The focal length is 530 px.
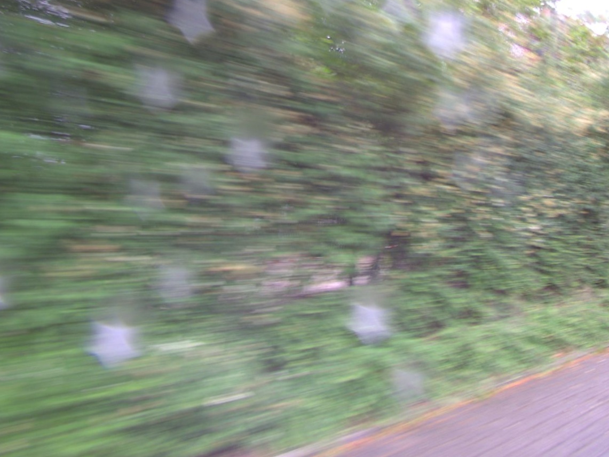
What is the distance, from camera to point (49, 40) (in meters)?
2.57

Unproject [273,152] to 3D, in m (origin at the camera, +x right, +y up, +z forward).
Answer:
(-0.21, 0.48, 3.52)

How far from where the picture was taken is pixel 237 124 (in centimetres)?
336

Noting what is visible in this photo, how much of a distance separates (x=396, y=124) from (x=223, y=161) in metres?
1.79

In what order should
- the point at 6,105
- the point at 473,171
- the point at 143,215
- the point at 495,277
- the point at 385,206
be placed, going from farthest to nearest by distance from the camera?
the point at 495,277, the point at 473,171, the point at 385,206, the point at 143,215, the point at 6,105

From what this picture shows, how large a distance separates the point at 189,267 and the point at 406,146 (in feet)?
8.08

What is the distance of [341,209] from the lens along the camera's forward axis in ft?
13.7

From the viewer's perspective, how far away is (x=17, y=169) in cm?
256

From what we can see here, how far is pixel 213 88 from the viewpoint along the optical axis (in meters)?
3.20

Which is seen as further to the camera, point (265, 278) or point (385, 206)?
point (385, 206)

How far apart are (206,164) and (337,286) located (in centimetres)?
165

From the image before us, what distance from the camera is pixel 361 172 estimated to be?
4226 millimetres

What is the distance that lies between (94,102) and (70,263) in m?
0.82

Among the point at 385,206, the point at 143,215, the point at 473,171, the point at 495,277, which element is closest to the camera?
the point at 143,215

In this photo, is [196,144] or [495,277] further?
[495,277]

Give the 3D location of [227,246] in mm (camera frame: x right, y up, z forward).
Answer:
(-501, -112, 3464)

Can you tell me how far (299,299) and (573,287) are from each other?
14.1 ft

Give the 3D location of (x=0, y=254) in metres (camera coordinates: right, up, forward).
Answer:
(-1.45, -0.12, 2.54)

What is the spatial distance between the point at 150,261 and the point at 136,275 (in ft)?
0.35

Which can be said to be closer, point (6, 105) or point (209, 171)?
point (6, 105)

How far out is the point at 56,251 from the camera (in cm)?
283

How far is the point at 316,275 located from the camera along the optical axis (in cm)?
422

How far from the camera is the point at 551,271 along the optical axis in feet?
21.8
